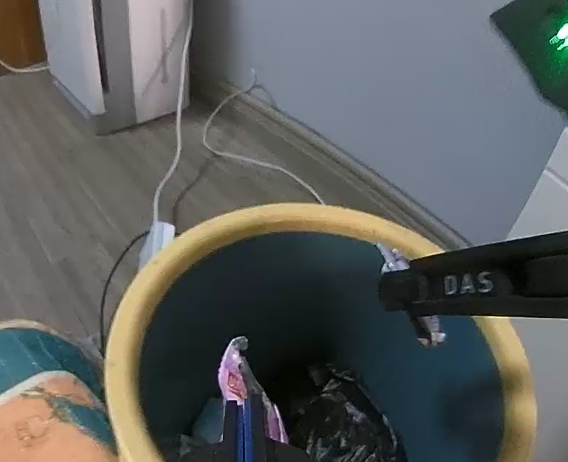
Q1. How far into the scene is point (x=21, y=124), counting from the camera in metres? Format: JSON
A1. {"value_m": 0.913}

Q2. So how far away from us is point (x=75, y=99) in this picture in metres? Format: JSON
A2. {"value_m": 0.925}

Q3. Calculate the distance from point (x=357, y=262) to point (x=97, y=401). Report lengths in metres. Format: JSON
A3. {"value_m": 0.217}

